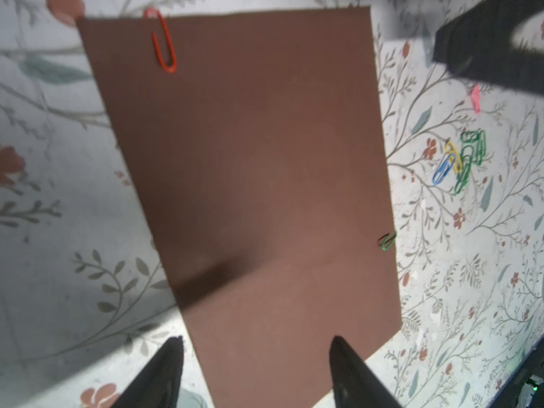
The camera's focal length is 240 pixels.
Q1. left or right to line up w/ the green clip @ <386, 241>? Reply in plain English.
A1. I'm going with right.

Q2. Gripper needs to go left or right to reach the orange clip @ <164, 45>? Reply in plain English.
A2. I'm going with left.

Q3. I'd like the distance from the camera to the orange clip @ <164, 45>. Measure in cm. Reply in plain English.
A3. Close to 9.6 centimetres.

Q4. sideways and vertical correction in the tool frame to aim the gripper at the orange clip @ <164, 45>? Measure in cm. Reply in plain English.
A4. It's 3.5 centimetres to the left and 9.9 centimetres up in the gripper's frame.

